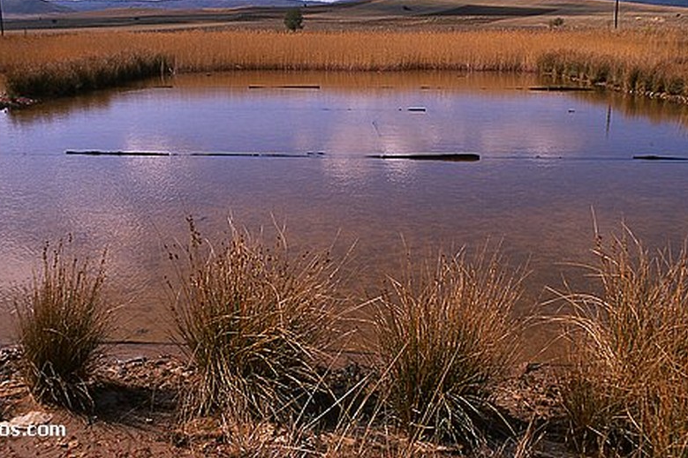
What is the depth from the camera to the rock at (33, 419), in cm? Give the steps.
Edges: (9, 421), (52, 416)
True size across the line of sight ≈ 15.9 cm
Size in pixels = sqrt((52 - 9)^2 + (421 - 416)^2) = 43 px
Focal length ≈ 670 px
Distance = focal length * true size / size in pixels = 670 * 15.9 / 43 = 247.7 cm
